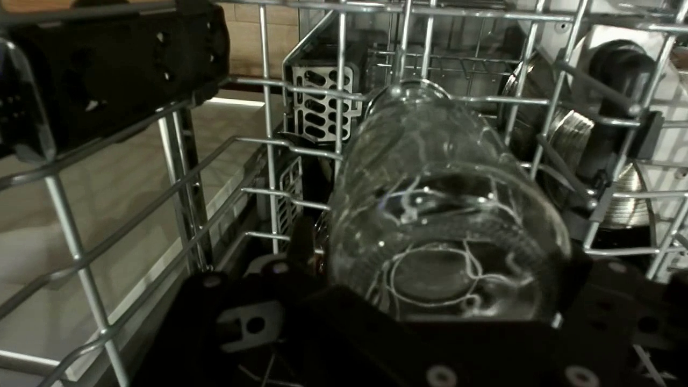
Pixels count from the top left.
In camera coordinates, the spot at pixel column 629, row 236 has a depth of 275 millimetres.
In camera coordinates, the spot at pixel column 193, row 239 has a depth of 246 millimetres.
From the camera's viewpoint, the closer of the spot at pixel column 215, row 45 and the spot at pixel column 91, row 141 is the spot at pixel column 91, row 141.
